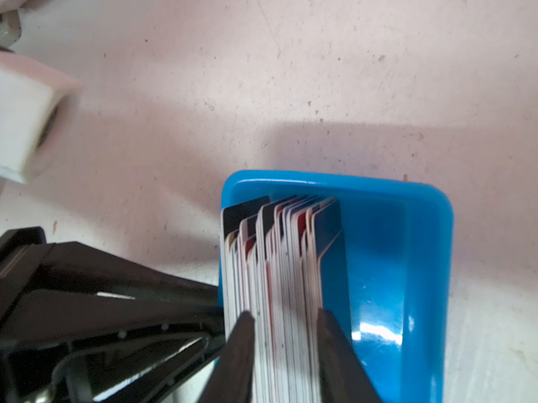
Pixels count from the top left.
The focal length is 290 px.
**Question:** The bright blue tray at (401, 245) never gets reached by a sideways scan starting at the image centre if the scan goes which way, left or right?
**Answer:** left

**Question:** To drop the bright blue tray at (401, 245) out of the shot soonest, which way should the camera pan, left or right?
**Answer:** left

